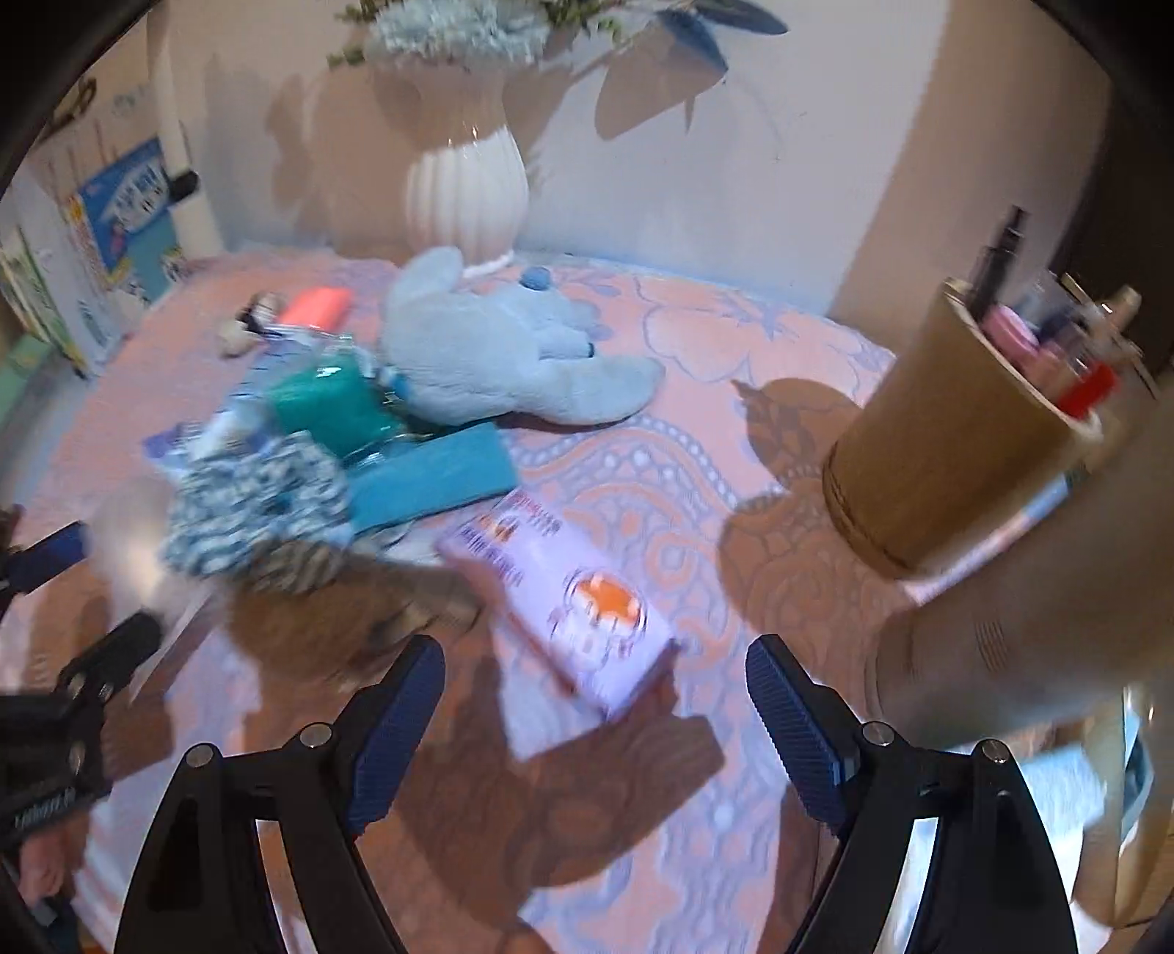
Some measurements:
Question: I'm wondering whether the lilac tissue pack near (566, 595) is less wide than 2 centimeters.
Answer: No

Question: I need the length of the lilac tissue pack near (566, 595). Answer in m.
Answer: In the real world, the longest dimension of the lilac tissue pack near (566, 595) is about 0.077 meters.

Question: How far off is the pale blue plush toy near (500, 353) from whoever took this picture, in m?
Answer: Seen from the camera, the pale blue plush toy near (500, 353) lies at a depth of 0.173 meters.

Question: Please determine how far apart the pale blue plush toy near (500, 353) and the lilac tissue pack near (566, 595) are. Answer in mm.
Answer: The distance of the pale blue plush toy near (500, 353) from the lilac tissue pack near (566, 595) is about 100 millimeters.

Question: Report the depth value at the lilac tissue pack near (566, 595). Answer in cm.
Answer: The camera sees the lilac tissue pack near (566, 595) at a depth of 14.4 centimeters.

